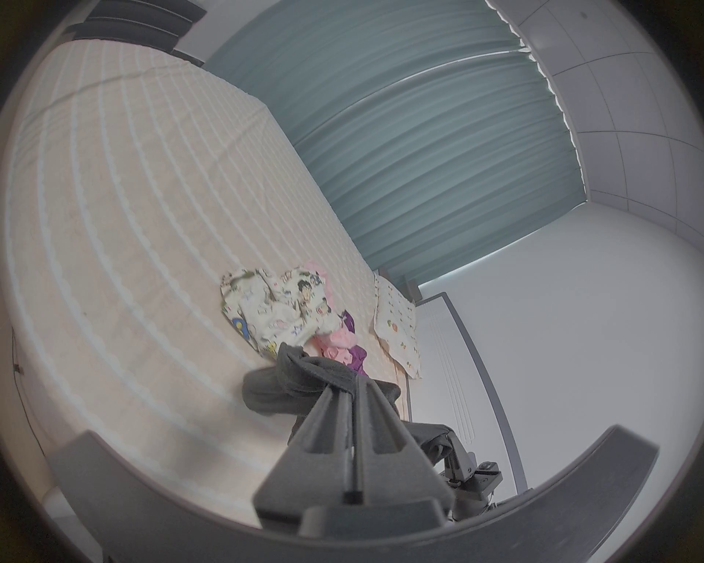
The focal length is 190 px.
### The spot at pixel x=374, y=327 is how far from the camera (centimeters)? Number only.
92.1

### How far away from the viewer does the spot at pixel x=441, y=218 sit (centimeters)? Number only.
152.7

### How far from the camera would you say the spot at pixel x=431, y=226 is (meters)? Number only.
1.580

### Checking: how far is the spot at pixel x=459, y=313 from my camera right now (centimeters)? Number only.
123.5

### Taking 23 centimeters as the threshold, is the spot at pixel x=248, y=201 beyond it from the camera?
yes

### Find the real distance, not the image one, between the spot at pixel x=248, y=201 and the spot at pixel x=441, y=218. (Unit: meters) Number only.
1.539

